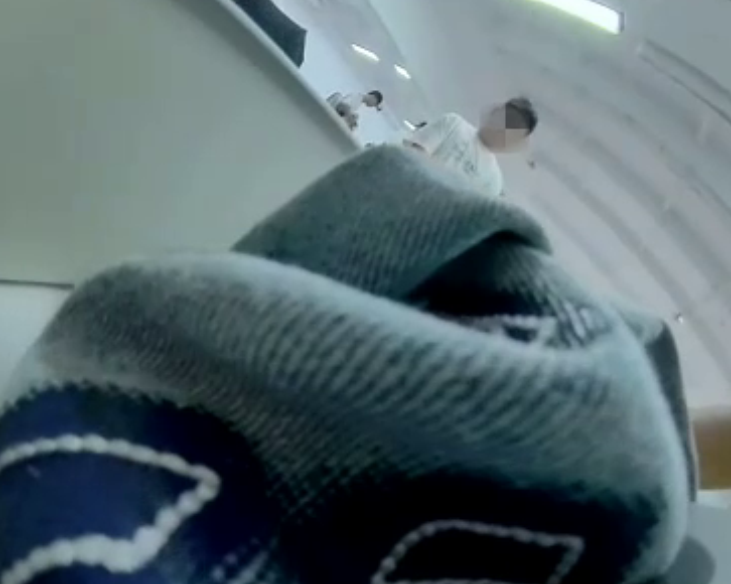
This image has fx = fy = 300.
Which is farther away in this picture, pixel (x=514, y=168) or pixel (x=347, y=79)? Tell me briefly. Pixel (x=514, y=168) is farther.
Check whether the distance from the camera to pixel (x=637, y=258) exceeds 7 m. Write 1 for yes and 0 for no. 0
I'd like the distance from the camera to pixel (x=651, y=206). Tell me briefly. Looks like 2.67 m.
Depth of pixel (x=578, y=210) from the viewer? Tell me briefly. Its depth is about 4.06 m.
Am I right that pixel (x=546, y=87) is closer to the camera than pixel (x=617, y=115), or not? Write 1 for yes and 0 for no. 0
